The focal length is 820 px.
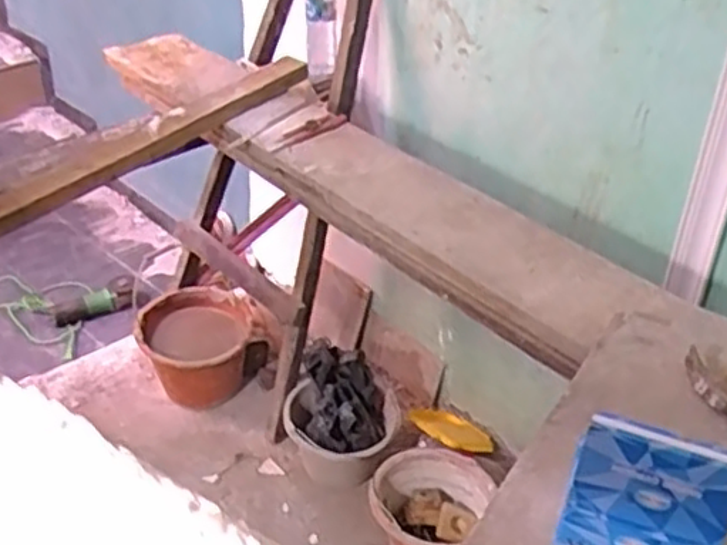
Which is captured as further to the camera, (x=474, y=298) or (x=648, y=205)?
(x=648, y=205)

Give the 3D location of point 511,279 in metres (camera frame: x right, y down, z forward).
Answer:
(0.205, 0.010, 1.128)

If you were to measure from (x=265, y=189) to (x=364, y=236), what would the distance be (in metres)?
1.108

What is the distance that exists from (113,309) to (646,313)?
1.863 m

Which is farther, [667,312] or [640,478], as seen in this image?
[667,312]

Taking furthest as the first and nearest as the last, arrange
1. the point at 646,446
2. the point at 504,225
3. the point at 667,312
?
the point at 504,225 > the point at 667,312 > the point at 646,446

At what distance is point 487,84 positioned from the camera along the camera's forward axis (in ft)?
5.113

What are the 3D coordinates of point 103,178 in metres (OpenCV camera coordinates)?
(-0.422, -0.153, 1.360)

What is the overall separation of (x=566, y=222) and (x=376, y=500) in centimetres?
67.6

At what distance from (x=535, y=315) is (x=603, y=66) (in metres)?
0.511

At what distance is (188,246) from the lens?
2094 millimetres

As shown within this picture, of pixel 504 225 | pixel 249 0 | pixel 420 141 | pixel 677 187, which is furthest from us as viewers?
pixel 249 0

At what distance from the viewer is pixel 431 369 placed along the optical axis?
203.1 centimetres

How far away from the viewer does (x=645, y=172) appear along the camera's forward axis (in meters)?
1.389

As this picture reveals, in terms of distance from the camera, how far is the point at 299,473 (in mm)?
1917

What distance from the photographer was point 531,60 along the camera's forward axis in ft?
4.779

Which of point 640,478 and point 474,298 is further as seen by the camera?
point 474,298

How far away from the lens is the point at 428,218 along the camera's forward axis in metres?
1.238

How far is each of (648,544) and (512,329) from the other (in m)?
0.442

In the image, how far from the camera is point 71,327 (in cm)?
256.0

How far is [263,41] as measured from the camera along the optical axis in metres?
1.991

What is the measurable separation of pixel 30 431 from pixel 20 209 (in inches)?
36.82

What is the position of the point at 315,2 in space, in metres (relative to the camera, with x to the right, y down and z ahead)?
(-0.101, -0.575, 1.761)
